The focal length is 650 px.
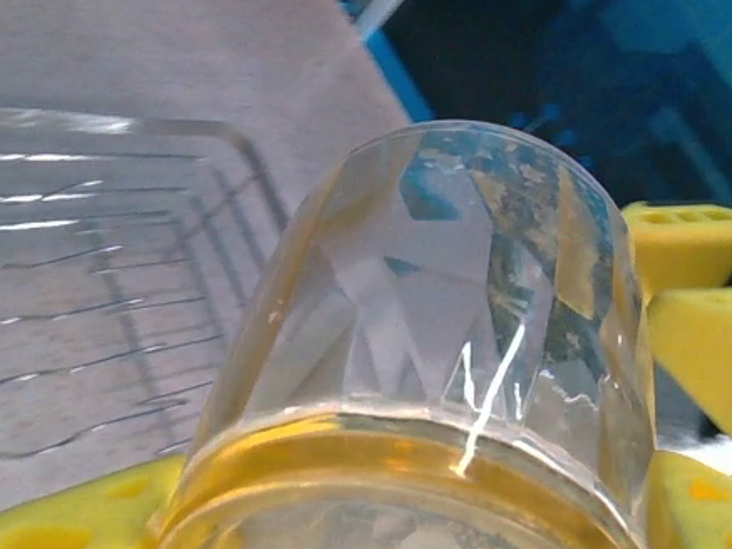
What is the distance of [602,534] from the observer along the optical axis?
6.4 centimetres

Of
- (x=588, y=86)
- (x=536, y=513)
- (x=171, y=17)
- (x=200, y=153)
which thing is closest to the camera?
(x=536, y=513)

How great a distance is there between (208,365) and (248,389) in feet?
1.33

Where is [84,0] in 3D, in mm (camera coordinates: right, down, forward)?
(-241, -235, 564)

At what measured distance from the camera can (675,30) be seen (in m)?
0.64

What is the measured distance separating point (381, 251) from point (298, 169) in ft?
1.82

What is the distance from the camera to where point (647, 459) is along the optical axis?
0.267ft

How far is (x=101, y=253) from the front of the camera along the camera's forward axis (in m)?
0.46

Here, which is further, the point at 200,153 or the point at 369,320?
the point at 200,153

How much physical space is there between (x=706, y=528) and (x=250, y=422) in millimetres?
50

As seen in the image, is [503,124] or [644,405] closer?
[644,405]

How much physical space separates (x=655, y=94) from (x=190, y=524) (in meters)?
0.71

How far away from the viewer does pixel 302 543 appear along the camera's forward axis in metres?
0.07

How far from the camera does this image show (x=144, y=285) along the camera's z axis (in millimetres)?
465

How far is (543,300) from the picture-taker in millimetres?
81

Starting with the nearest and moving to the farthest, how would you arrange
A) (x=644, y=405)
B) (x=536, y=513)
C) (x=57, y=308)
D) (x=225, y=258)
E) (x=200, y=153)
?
1. (x=536, y=513)
2. (x=644, y=405)
3. (x=57, y=308)
4. (x=225, y=258)
5. (x=200, y=153)

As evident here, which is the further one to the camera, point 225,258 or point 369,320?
point 225,258

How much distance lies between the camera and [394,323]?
73mm

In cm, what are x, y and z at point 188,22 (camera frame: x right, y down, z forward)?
(-17.1, -24.4, 63.2)

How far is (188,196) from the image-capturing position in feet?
1.73

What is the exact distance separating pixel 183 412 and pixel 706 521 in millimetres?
402

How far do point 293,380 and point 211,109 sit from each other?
56.3cm

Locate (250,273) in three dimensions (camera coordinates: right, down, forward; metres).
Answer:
(-0.092, -0.001, 0.528)
